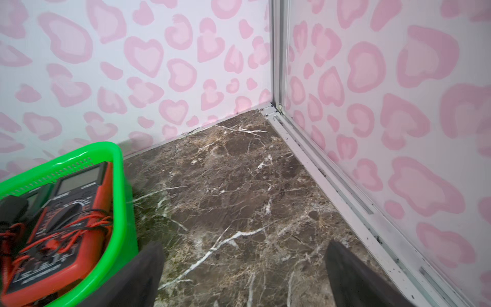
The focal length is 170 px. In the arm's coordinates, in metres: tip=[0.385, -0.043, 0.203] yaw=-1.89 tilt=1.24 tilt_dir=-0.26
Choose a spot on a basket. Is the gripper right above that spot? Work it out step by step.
Basket: pixel (117, 170)
Spot straight below the gripper: (265, 300)
Offset right in the picture ≈ -0.227 m
Offset up in the picture ≈ 0.148 m
Picture right, in the arm's axes = (cos(yaw), sin(yaw)) = (cos(-1.89), sin(-1.89)) = (-0.314, -0.949)
Picture up, in the arm's axes = (-sin(yaw), cos(yaw)) = (0.949, -0.314)
Move = offset right × picture right + offset up × picture up = -0.227 × (-0.314, -0.949) + 0.148 × (0.949, -0.314) = (0.212, 0.169) m
Goal = tip + move = (0.385, -0.043) + (0.212, 0.169) = (0.597, 0.126) m
Distance to move = √(0.212² + 0.169²) = 0.271 m
Lined up (within 0.02 m)? 0.271 ≥ 0.02, so no
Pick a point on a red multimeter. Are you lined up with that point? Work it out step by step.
Red multimeter: pixel (60, 225)
Spot straight below the gripper: (265, 300)
Offset right in the picture ≈ -0.252 m
Offset up in the picture ≈ 0.060 m
Picture right, in the arm's axes = (cos(yaw), sin(yaw)) = (cos(-1.89), sin(-1.89)) = (-0.314, -0.949)
Picture up, in the arm's axes = (-sin(yaw), cos(yaw)) = (0.949, -0.314)
Move = offset right × picture right + offset up × picture up = -0.252 × (-0.314, -0.949) + 0.060 × (0.949, -0.314) = (0.136, 0.220) m
Goal = tip + move = (0.385, -0.043) + (0.136, 0.220) = (0.521, 0.177) m
Distance to move = √(0.136² + 0.220²) = 0.259 m
Lined up (within 0.02 m)? 0.259 ≥ 0.02, so no
